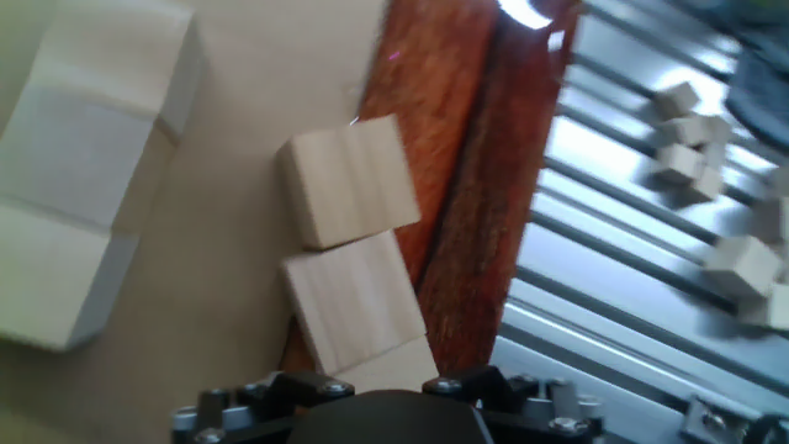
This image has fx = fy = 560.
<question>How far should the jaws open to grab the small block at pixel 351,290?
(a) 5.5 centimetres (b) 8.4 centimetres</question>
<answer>a</answer>
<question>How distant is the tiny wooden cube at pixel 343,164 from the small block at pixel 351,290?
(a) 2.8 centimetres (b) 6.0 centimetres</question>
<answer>b</answer>
